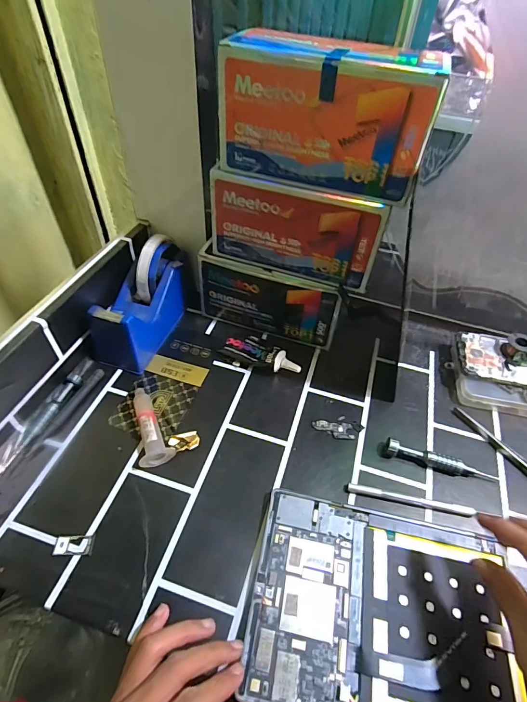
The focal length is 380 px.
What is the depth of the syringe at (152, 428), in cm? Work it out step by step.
Opposite edges: (142, 387), (150, 468)
Actual size parallel to the image plane ~ 8.3 cm
Apparent size = sqrt((150 - 142)**2 + (468 - 387)**2) = 81 px
Distance from the camera = focal length * actual size / apparent size = 380 * 8.3 / 81 = 38.9 cm
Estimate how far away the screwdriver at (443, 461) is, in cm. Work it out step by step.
Opposite edges: (383, 444), (496, 481)
Actual size parallel to the image plane ~ 11.7 cm
Apparent size = sqrt((496 - 383)**2 + (481 - 444)**2) = 119 px
Distance from the camera = focal length * actual size / apparent size = 380 * 11.7 / 119 = 37.4 cm
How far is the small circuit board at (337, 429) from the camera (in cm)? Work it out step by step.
Opposite edges: (313, 420), (355, 439)
Actual size parallel to the image plane ~ 4.9 cm
Apparent size = sqrt((355 - 313)**2 + (439 - 420)**2) = 46 px
Distance from the camera = focal length * actual size / apparent size = 380 * 4.9 / 46 = 40.5 cm
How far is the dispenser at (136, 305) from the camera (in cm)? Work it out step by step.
Opposite edges: (179, 249), (96, 361)
Actual size parallel to the image plane ~ 16.7 cm
Apparent size = sqrt((179 - 96)**2 + (361 - 249)**2) = 139 px
Distance from the camera = focal length * actual size / apparent size = 380 * 16.7 / 139 = 45.7 cm
